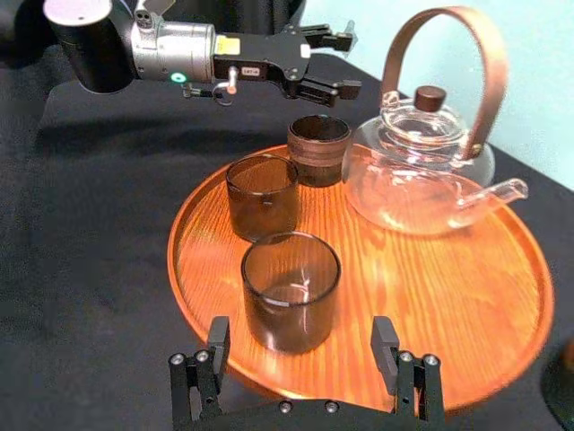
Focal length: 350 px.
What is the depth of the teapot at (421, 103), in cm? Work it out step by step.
Physical size ≈ 18.6 cm
Edges: (408, 20), (442, 232)
Size in pixels = √((442 − 408)² + (232 − 20)²) = 215 px
Depth = focal length × physical size ÷ size in pixels = 350 × 18.6 ÷ 215 = 30.3 cm
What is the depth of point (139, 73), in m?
0.35
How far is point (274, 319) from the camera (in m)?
0.21
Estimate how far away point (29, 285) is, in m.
0.30
